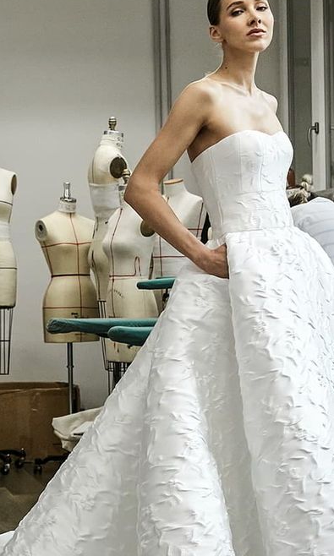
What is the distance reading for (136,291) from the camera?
6474mm

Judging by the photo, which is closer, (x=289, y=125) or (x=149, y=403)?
(x=149, y=403)

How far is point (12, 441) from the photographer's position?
24.0ft

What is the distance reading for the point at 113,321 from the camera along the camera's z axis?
16.0ft

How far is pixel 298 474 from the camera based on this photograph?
249 centimetres

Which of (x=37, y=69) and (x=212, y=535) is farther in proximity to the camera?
(x=37, y=69)

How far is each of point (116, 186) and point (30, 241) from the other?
5.02 ft

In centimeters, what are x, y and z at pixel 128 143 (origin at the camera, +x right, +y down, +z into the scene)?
(-29, -99, 834)

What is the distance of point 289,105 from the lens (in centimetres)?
813

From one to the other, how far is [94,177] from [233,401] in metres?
4.18

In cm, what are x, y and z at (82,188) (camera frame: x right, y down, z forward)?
(-62, -66, 827)

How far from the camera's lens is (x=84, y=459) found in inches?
108

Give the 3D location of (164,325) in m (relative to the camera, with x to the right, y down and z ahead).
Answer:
(-0.01, 0.12, 2.78)

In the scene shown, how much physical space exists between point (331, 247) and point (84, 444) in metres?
1.27

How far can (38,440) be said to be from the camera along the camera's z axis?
735cm

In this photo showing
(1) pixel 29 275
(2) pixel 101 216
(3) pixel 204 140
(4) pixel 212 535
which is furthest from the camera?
(1) pixel 29 275

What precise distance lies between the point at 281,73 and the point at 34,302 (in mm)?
2471

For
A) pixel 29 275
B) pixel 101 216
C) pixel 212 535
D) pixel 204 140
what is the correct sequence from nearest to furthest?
pixel 212 535
pixel 204 140
pixel 101 216
pixel 29 275

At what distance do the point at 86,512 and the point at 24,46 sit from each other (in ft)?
19.5

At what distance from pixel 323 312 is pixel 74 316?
424 cm

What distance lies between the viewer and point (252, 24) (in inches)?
116

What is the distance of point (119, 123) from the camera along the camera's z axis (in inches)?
326

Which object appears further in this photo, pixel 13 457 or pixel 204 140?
pixel 13 457
